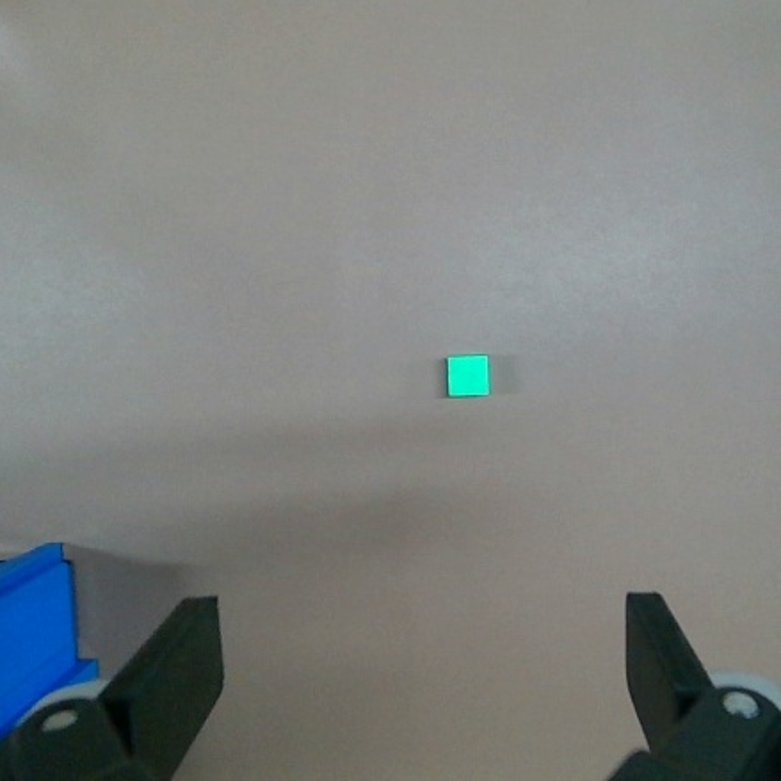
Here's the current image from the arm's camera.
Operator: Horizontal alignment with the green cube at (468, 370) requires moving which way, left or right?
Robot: right
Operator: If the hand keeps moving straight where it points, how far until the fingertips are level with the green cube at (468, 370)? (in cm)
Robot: 45.0 cm
